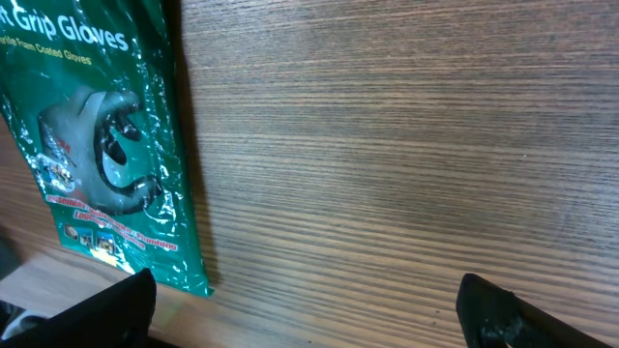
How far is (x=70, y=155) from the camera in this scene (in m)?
0.192

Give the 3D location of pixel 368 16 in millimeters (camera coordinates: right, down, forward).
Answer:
(22, -55, 110)

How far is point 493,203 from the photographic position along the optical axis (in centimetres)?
13.1

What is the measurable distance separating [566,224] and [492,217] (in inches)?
1.03

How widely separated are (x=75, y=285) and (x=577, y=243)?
0.457 m

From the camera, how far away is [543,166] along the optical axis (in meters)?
0.116

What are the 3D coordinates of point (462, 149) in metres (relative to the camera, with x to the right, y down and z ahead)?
(0.062, -0.009, 0.123)

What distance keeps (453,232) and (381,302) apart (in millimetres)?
71

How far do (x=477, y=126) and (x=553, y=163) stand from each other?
3.1cm

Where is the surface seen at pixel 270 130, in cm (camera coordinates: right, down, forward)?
(-1.7, -2.0, 15.0)

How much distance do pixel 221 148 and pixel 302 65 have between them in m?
0.067

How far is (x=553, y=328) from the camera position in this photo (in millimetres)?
62

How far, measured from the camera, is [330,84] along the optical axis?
12.8 centimetres

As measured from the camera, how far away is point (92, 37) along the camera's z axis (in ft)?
0.445

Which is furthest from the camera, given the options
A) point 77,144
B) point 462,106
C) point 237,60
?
point 77,144

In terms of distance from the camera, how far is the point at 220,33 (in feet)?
0.434

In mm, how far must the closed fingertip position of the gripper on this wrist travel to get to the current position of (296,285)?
122

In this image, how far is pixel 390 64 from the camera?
116 mm

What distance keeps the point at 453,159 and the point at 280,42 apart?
8.4 cm

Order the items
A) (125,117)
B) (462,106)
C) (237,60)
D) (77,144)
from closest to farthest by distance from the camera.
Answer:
(462,106), (237,60), (125,117), (77,144)

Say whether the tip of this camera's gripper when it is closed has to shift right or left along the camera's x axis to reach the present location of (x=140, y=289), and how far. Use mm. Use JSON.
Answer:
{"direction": "left", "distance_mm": 46}

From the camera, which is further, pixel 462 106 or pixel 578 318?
pixel 578 318

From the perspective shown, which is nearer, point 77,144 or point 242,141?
point 242,141

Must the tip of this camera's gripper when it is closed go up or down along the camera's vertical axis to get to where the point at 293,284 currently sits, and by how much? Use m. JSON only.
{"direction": "down", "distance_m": 0.040}

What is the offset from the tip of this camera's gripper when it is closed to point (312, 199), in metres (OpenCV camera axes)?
(0.003, -0.021, 0.069)

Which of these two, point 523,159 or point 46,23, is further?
point 46,23

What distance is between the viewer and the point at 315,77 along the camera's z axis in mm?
128
